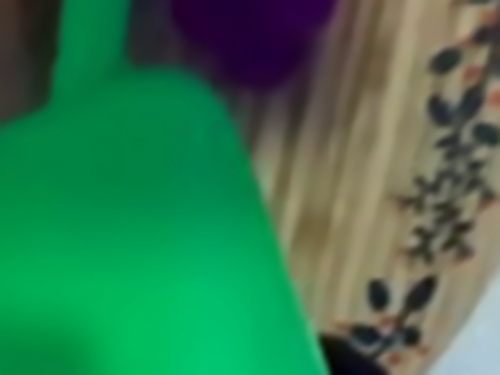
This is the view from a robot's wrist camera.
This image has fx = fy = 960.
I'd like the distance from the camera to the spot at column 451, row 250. ~22 cm
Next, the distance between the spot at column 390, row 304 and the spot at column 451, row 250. ~2 cm
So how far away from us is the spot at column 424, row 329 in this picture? ~23 cm
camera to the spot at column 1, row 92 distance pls ~20 cm
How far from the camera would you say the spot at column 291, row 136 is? ~21 cm
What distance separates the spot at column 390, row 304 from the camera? ~22 cm
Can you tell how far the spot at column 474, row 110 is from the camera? ~21 cm
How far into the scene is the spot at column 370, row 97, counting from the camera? ~21 cm
